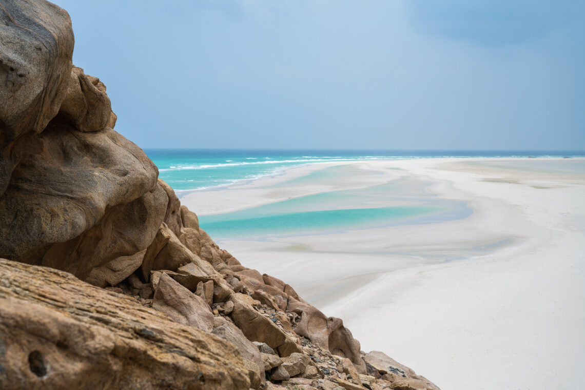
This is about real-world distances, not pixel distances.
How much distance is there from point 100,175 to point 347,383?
428 centimetres

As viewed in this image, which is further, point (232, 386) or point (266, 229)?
point (266, 229)

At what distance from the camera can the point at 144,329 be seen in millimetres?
2988

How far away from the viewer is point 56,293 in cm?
294

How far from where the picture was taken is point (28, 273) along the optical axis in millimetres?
3053

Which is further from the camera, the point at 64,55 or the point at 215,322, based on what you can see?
the point at 215,322

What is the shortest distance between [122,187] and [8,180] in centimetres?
124

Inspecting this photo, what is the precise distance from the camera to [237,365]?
346cm

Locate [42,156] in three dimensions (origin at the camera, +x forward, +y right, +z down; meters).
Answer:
(4.91, -2.88, -0.45)

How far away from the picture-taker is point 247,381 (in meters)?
3.41

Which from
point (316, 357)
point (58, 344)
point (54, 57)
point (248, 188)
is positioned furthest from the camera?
point (248, 188)

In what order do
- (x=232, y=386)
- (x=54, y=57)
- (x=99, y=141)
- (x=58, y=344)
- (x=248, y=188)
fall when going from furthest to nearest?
(x=248, y=188) > (x=99, y=141) > (x=54, y=57) > (x=232, y=386) > (x=58, y=344)

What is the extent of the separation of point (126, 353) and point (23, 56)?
2.76m

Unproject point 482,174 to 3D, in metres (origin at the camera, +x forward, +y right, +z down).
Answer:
(55.31, 24.72, -2.70)

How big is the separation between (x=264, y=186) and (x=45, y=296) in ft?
131

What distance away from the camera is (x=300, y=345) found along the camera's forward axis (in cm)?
732

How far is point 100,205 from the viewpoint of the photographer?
15.5 ft

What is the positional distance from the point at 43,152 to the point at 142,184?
1.18m

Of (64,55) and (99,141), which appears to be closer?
(64,55)

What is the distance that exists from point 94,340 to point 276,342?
447 cm

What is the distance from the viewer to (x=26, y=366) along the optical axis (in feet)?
7.25

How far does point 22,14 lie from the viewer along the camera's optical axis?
407cm

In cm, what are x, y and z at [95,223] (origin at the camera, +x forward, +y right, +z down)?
(483, -223, 32)
